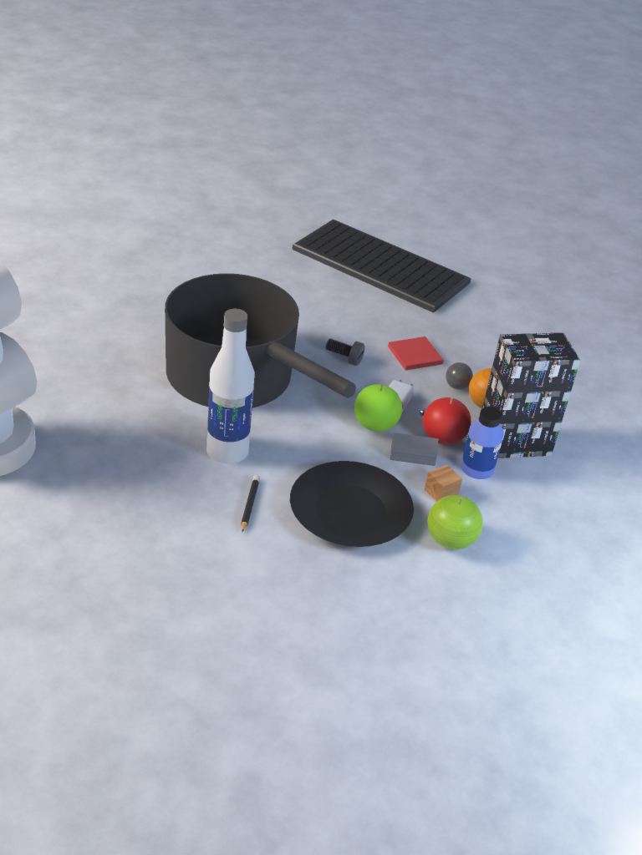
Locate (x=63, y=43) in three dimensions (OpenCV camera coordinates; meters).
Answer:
(-0.615, -0.916, 2.687)

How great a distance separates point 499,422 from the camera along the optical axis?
156.5cm

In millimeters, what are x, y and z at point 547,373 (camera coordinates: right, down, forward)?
(314, -75, 1561)

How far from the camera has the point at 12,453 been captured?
150.6 cm

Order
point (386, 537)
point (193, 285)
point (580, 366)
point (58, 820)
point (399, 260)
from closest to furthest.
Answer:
point (58, 820)
point (386, 537)
point (193, 285)
point (580, 366)
point (399, 260)

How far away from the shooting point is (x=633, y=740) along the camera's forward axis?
1.286 m

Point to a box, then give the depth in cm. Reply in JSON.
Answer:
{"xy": [531, 391], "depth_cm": 157.6}

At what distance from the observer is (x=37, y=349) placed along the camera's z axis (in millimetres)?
1745

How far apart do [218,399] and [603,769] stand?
26.36 inches

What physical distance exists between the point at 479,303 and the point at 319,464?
21.91 inches

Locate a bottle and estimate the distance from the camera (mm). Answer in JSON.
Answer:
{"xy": [483, 444], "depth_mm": 1571}

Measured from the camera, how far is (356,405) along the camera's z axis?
1650 millimetres

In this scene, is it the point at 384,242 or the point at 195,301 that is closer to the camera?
the point at 195,301

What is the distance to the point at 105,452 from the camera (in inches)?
62.09

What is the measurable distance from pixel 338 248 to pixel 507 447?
0.586 metres

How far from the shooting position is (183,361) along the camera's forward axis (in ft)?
5.407

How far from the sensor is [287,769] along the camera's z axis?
47.70 inches

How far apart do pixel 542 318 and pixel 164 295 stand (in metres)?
0.652

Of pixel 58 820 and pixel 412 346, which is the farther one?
pixel 412 346
